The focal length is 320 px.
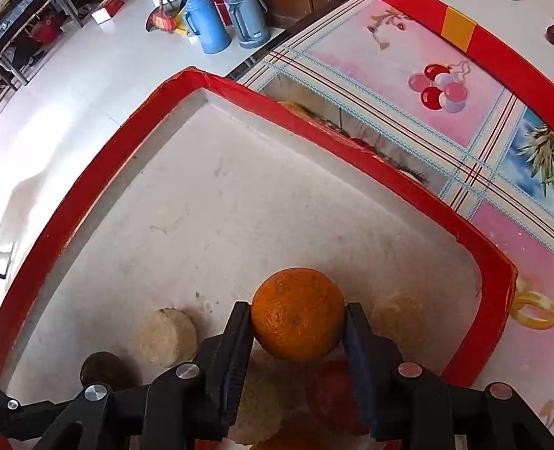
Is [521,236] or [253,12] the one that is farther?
[253,12]

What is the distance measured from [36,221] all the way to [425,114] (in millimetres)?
1823

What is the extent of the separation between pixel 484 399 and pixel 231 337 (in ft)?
0.255

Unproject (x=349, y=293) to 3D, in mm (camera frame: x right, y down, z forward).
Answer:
(32, 30, 133)

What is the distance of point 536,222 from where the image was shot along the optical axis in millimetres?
127

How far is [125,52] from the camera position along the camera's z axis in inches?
67.51

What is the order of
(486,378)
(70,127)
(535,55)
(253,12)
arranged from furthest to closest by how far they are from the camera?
(70,127) > (253,12) > (535,55) > (486,378)

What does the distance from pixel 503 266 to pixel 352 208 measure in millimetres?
74

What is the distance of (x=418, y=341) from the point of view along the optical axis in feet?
0.351

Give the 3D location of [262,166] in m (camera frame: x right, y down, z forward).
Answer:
(-0.008, -0.031, 0.162)

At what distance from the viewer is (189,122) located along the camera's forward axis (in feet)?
0.598

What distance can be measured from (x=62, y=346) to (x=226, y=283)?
119 millimetres

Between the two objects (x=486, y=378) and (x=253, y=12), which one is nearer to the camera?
(x=486, y=378)

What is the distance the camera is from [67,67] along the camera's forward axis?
1957 mm

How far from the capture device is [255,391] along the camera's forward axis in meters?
0.101

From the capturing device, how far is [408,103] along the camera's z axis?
170 mm

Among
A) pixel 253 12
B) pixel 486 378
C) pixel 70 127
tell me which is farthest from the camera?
pixel 70 127

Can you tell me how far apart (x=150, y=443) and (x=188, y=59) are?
68.99 inches

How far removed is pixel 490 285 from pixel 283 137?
12.1cm

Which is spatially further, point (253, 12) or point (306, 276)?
point (253, 12)

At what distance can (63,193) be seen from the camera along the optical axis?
1.338m

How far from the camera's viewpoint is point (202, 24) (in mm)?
1259

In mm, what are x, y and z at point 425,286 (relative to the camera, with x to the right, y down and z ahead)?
(66, 28, 128)
